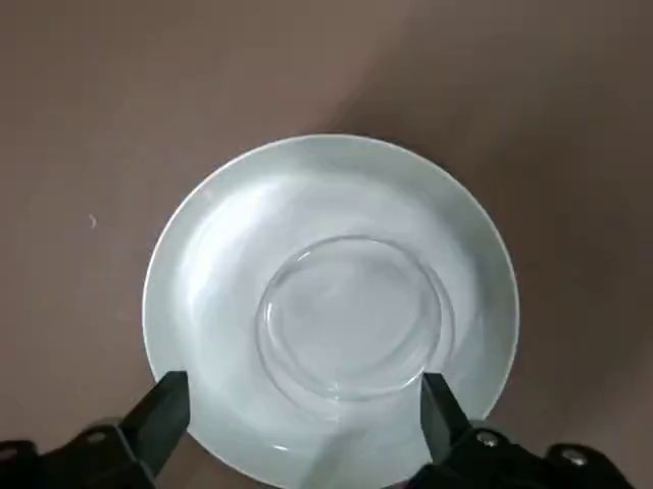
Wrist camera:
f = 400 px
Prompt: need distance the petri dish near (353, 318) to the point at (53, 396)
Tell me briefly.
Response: Roughly 17.5 centimetres in a straight line.

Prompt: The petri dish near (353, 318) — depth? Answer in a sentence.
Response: I'd say 20.7 centimetres.

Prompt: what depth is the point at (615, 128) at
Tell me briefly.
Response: About 19.6 centimetres from the camera.

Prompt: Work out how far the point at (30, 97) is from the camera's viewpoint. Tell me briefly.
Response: About 19.5 centimetres.

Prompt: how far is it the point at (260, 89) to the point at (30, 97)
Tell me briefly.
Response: Roughly 11.5 centimetres in a straight line.

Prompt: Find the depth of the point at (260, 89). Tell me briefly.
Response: 19.4 centimetres or so.

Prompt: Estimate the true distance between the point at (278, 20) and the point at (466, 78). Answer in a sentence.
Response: The distance is about 9.6 centimetres.

